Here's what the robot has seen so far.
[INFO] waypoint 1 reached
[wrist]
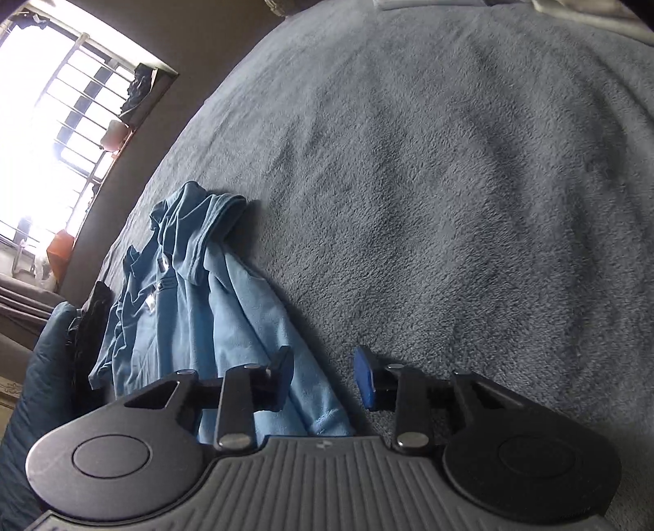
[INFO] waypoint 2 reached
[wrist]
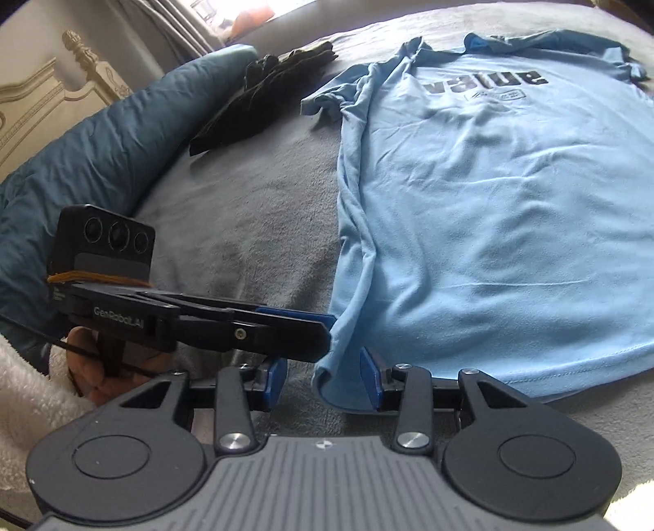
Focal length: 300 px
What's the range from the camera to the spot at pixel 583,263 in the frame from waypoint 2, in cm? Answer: 14.7 centimetres
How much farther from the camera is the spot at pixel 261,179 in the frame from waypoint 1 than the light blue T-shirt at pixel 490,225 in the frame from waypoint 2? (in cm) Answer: 10.0 centimetres
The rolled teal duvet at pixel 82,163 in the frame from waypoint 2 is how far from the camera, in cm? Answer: 45.8 centimetres
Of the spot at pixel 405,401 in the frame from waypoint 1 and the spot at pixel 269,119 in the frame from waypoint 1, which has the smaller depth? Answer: The spot at pixel 405,401 in the frame from waypoint 1
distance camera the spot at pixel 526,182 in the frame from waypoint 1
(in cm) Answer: 13.1 centimetres
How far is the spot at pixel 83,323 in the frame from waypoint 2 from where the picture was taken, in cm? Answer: 11.3 centimetres
